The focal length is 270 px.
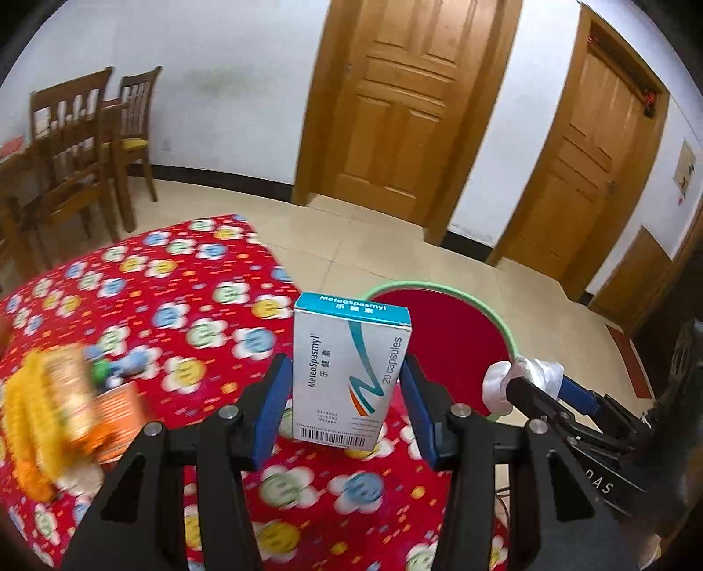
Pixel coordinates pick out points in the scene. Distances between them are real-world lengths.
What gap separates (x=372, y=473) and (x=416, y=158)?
1.72m

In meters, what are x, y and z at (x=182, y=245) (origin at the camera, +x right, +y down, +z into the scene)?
(-0.229, -0.062, 0.318)

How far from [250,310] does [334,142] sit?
163.3 centimetres

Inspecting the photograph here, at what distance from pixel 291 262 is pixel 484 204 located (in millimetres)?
1151

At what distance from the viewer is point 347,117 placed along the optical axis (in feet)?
4.74

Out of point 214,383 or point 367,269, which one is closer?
point 214,383

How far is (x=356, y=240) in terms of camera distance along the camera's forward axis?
1.50 m

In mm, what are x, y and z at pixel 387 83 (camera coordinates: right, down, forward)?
(233, -1236, 1255)

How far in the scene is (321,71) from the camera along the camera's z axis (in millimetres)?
1092

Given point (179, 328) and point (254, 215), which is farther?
point (254, 215)

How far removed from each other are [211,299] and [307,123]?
4.624 feet

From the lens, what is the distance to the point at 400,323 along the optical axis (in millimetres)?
104

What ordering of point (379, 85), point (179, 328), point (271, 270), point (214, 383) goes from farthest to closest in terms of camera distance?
point (379, 85) > point (271, 270) > point (179, 328) > point (214, 383)

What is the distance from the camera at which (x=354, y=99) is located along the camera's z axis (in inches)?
53.54

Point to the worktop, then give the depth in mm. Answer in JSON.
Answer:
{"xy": [132, 308], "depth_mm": 227}

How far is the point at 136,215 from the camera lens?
4.186ft

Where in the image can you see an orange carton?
(119, 409)

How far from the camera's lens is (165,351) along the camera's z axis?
205 millimetres

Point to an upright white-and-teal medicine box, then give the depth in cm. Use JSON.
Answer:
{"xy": [352, 374], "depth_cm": 11.3}

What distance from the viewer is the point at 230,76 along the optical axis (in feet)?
3.71
